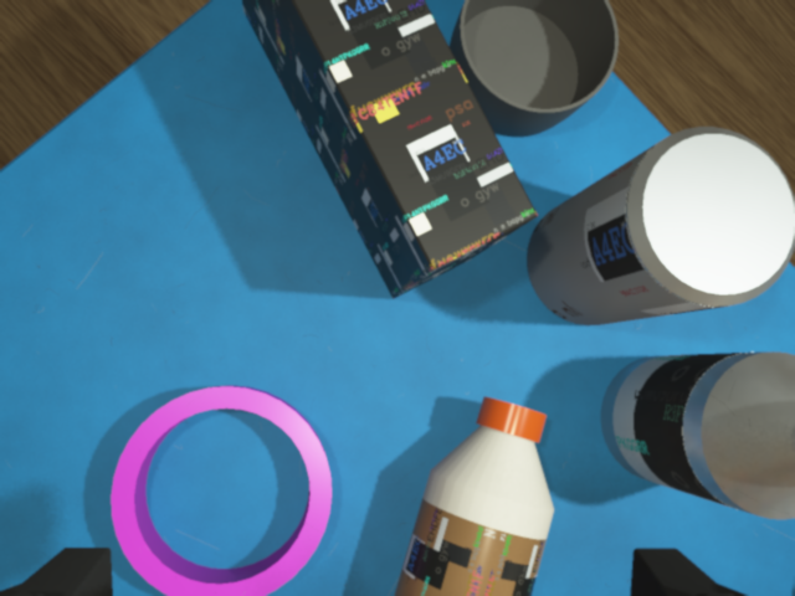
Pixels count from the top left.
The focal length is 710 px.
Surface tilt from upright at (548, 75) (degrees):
90
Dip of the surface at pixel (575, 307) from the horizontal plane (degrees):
90
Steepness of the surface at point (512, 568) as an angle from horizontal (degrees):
19
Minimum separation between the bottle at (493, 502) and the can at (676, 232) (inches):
2
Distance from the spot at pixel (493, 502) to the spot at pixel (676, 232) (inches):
5
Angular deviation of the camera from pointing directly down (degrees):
10
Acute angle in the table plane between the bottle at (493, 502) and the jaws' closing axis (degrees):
73
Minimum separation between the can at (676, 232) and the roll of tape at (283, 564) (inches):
5
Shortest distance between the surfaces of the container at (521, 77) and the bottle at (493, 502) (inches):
5
